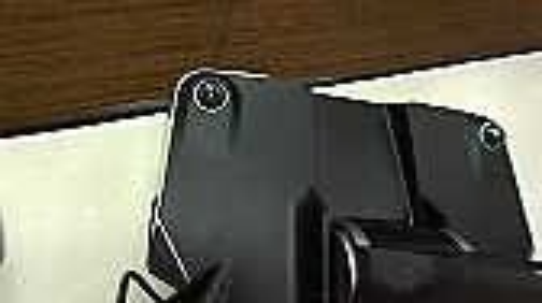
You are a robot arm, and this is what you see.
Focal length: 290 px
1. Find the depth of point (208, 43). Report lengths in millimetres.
774 mm
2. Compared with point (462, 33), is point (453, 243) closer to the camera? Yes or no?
Yes
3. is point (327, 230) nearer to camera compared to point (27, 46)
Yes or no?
Yes
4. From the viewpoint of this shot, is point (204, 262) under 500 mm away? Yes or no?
Yes
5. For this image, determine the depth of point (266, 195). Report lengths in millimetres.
427 mm
